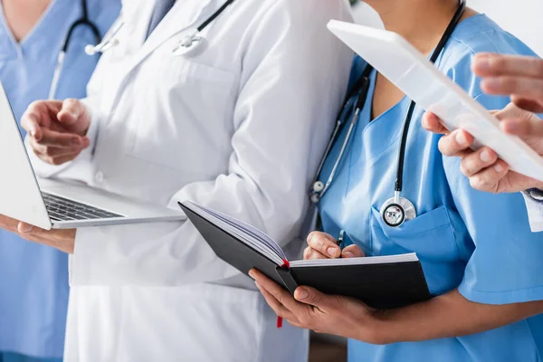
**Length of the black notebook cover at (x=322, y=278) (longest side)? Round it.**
roughly 0.3 m

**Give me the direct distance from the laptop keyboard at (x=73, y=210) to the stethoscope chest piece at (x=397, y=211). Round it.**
roughly 0.4 m

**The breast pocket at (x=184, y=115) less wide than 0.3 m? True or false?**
true

